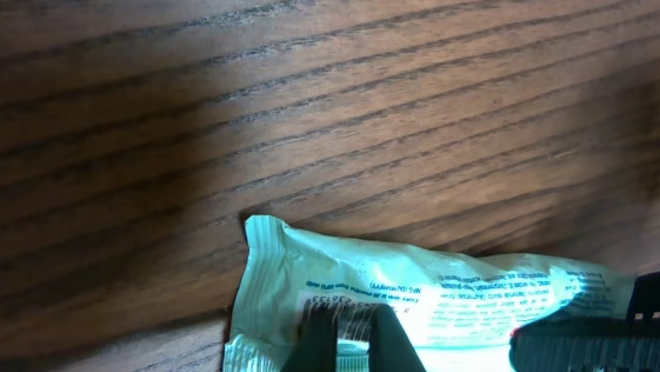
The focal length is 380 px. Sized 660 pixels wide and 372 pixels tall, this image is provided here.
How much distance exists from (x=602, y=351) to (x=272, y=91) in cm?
11.1

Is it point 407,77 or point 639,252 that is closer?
point 407,77

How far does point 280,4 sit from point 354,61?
21mm

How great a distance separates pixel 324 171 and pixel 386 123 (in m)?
0.021

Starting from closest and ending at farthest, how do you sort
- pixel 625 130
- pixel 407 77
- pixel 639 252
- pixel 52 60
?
pixel 52 60
pixel 407 77
pixel 625 130
pixel 639 252

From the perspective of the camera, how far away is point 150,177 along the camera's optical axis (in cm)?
8.2

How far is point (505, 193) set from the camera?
125 mm

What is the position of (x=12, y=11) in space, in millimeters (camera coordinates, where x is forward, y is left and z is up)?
(67, 54, 30)

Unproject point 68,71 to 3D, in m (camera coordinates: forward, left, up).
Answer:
(0.072, 0.048, 0.021)

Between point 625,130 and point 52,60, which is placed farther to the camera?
point 625,130

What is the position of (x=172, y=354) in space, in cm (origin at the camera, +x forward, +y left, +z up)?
(9.3, 3.8, -4.1)

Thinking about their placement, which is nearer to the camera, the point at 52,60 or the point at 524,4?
the point at 52,60

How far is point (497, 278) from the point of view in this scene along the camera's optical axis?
0.109 m

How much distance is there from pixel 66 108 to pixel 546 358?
0.138 m

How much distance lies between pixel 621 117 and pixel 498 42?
7.2cm

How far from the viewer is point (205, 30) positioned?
0.260 ft

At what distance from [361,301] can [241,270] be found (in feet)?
0.102

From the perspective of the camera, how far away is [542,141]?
126mm

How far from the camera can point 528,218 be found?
0.133 meters

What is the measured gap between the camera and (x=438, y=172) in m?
0.112

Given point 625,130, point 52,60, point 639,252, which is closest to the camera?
point 52,60

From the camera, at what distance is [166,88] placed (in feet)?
0.260

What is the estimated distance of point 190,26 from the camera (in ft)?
0.256
